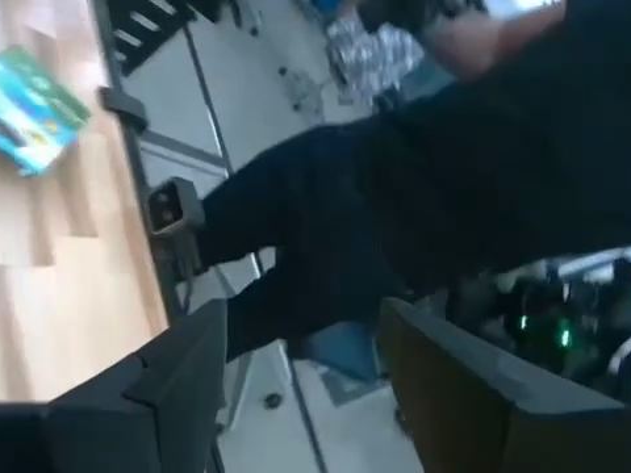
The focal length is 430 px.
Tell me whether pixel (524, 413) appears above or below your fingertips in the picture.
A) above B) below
B
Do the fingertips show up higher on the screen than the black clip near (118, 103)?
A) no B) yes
A
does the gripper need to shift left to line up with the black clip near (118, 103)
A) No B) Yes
B
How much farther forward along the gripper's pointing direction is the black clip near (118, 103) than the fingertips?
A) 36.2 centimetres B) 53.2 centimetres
A
